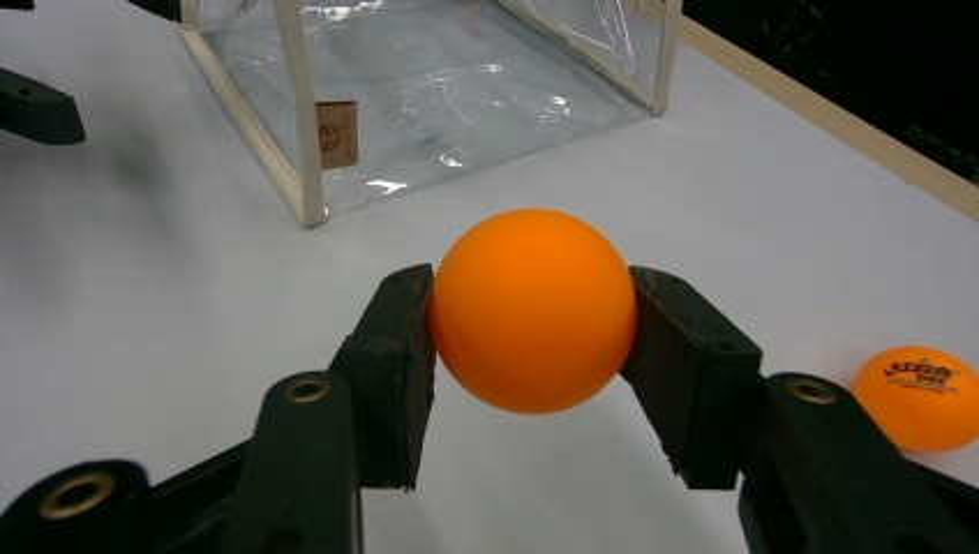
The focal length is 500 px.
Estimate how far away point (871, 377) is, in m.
0.195
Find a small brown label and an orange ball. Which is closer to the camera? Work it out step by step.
Small brown label: pixel (335, 111), depth ≈ 20.7 cm
Orange ball: pixel (915, 386), depth ≈ 18.0 cm
Comparison: 18.0 < 20.7
Answer: orange ball
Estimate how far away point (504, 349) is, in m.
0.071
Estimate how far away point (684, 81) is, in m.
0.379
